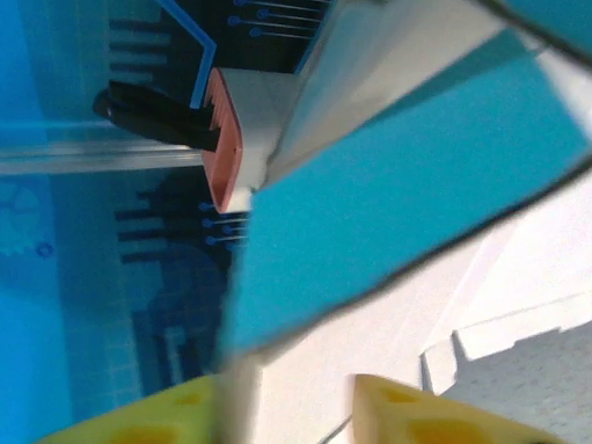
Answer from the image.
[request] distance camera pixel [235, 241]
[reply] Somewhere near 35.9in.
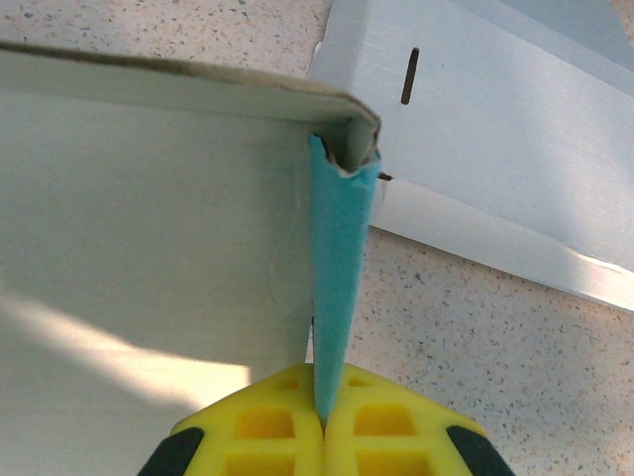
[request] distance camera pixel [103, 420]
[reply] Somewhere near 5.6in.
